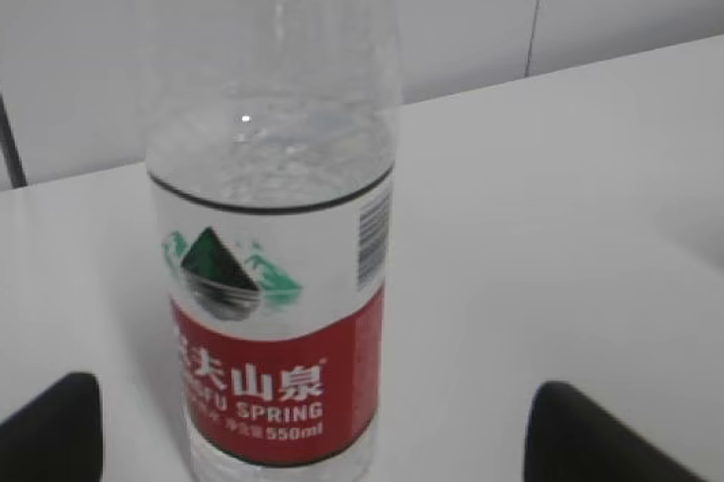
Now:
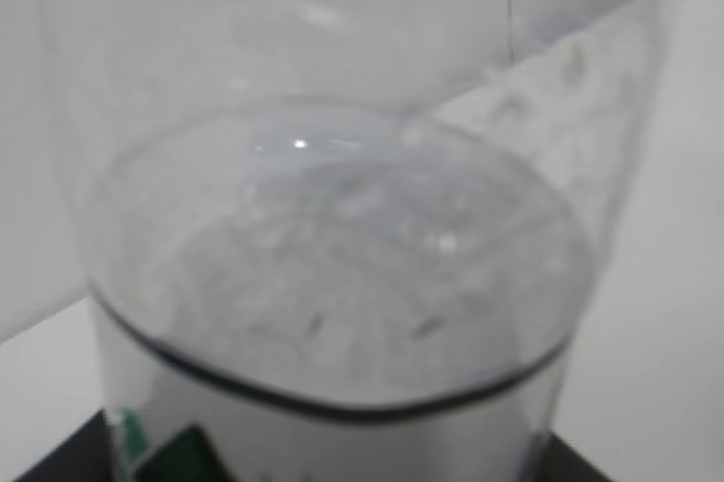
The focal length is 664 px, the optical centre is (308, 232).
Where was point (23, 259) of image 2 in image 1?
[88, 115]
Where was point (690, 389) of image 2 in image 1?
[587, 297]
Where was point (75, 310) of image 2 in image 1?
[117, 171]
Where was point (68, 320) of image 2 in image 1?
[112, 174]
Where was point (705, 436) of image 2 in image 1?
[587, 325]
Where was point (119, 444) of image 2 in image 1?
on the gripper
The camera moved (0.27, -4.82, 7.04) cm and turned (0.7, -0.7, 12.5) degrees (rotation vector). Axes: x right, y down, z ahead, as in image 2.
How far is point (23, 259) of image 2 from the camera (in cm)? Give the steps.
Same point in image 1: (88, 115)
Lens distortion: small
With the camera's turn undone = (88, 115) rotated by (-0.7, 0.7, -12.5) degrees = (78, 173)
Shift in y = 173 - 259 = -86 px
Pixels from centre = 173 - 232 = -59 px
Depth = (focal length × move down - pixels from centre × move ahead) / shift = (664 × (-4.82) - (-59) × 7.04) / (-86) = (-3200.48 - (-415.36)) / (-86) = -2785.12 / (-86) = 32.4 cm
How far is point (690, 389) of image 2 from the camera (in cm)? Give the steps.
Same point in image 1: (587, 297)
Lens distortion: small
With the camera's turn undone = (587, 297) rotated by (-0.7, 0.7, -12.5) degrees = (605, 242)
Shift in y = 242 - 389 = -147 px
Pixels from centre = 242 - 232 = 10 px
Depth = (focal length × move down - pixels from centre × move ahead) / shift = (664 × (-4.82) - 10 × 7.04) / (-147) = (-3200.48 - 70.4) / (-147) = -3270.88 / (-147) = 22.3 cm
